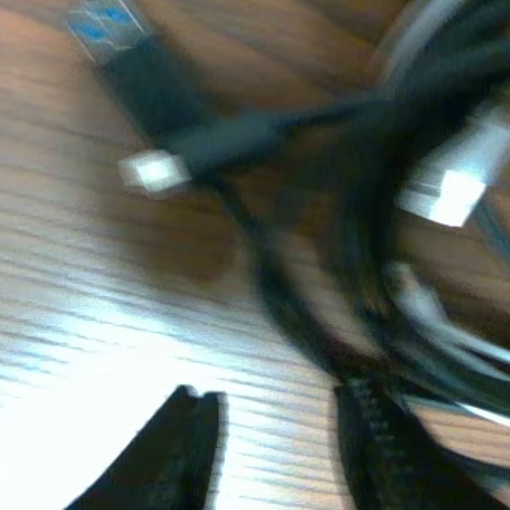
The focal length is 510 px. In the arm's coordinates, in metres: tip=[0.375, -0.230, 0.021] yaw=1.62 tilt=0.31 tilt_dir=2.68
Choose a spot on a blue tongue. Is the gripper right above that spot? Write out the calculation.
Blue tongue: at (106, 22)
Where the gripper would land: (247, 348)
Gap right in the picture: about -0.030 m
Gap up in the picture: about 0.074 m
Picture right, in the arm's axes = (cos(yaw), sin(yaw)) = (cos(1.62), sin(1.62)) = (-0.049, 0.999)
Picture up, in the arm's axes = (-sin(yaw), cos(yaw)) = (-0.999, -0.049)
Move = gap right * picture right + gap up * picture up = -0.030 * (-0.049, 0.999) + 0.074 * (-0.999, -0.049) = (-0.072, -0.034) m
New position = tip + move = (0.375, -0.230) + (-0.072, -0.034) = (0.303, -0.264) m
Distance to move = sqrt((-0.072)^2 + (-0.034)^2) = 0.080 m
Lined up (within 0.02 m)? 0.080 >= 0.02, so no
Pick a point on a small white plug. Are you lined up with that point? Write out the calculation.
Small white plug: at (451, 185)
Where the gripper would land: (247, 348)
Gap right in the picture: about 0.043 m
Gap up in the picture: about 0.041 m
Picture right, in the arm's axes = (cos(yaw), sin(yaw)) = (cos(1.62), sin(1.62)) = (-0.049, 0.999)
Picture up, in the arm's axes = (-sin(yaw), cos(yaw)) = (-0.999, -0.049)
Move = gap right * picture right + gap up * picture up = 0.043 * (-0.049, 0.999) + 0.041 * (-0.999, -0.049) = (-0.043, 0.041) m
New position = tip + move = (0.375, -0.230) + (-0.043, 0.041) = (0.332, -0.189) m
Distance to move = sqrt((-0.043)^2 + 0.041^2) = 0.059 m
Lined up (within 0.02 m)? 0.059 >= 0.02, so no
